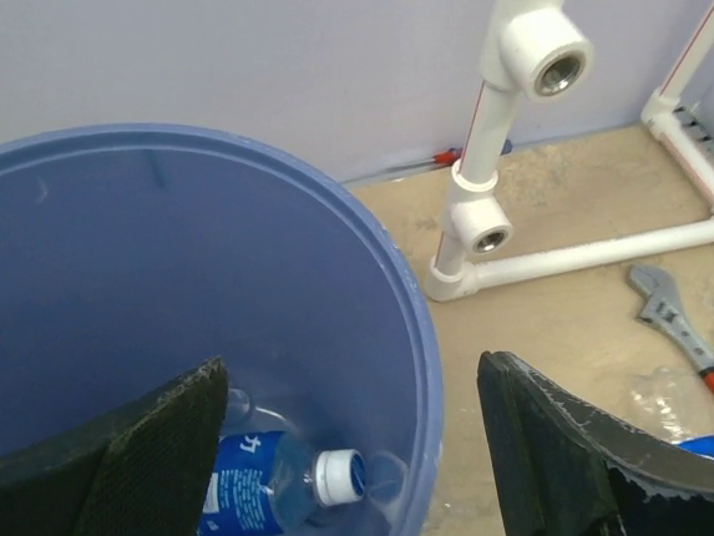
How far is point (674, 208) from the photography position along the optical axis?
0.608 metres

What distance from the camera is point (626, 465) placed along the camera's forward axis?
0.072 metres

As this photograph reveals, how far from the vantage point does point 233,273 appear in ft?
1.002

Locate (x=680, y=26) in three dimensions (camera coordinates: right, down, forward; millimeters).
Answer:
(376, -280, 596)

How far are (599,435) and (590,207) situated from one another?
576mm

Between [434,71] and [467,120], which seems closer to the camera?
[434,71]

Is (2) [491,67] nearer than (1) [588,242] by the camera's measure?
Yes

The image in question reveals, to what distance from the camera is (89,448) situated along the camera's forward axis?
0.083m

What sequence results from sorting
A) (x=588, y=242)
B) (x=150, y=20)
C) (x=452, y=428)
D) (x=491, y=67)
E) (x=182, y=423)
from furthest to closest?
(x=588, y=242)
(x=452, y=428)
(x=150, y=20)
(x=491, y=67)
(x=182, y=423)

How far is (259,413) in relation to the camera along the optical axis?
1.334 feet

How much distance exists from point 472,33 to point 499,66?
0.264 meters

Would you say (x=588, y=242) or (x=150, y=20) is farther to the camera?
(x=588, y=242)

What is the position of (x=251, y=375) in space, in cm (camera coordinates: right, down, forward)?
(-7.4, 7.6, 38.2)

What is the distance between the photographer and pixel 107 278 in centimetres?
30.1

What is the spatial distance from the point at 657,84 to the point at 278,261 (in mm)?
613

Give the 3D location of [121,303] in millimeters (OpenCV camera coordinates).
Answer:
(-135, 21, 317)

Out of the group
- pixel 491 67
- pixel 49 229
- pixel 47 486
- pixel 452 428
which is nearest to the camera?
pixel 47 486

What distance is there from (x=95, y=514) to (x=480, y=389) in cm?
10.1

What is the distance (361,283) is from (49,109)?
0.354 m

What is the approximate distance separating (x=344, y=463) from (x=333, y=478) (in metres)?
0.011

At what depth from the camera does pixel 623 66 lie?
2.035 feet

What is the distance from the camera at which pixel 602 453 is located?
3.10 inches

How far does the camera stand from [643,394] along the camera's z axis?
48.1 cm
